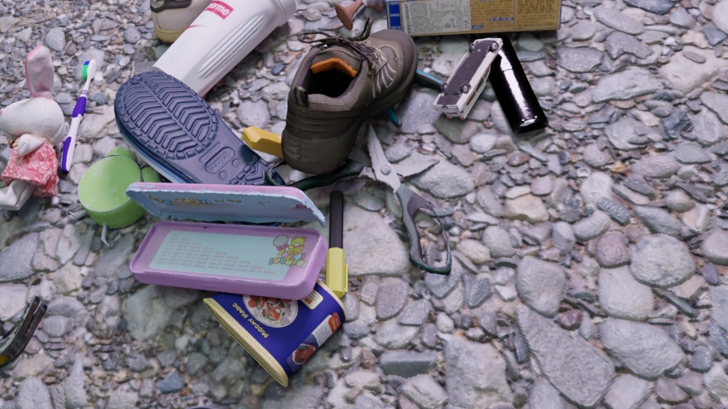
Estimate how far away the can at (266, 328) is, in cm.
74.6
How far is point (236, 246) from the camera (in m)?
0.69
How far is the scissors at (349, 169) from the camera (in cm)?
79.9
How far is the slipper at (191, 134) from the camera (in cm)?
85.2
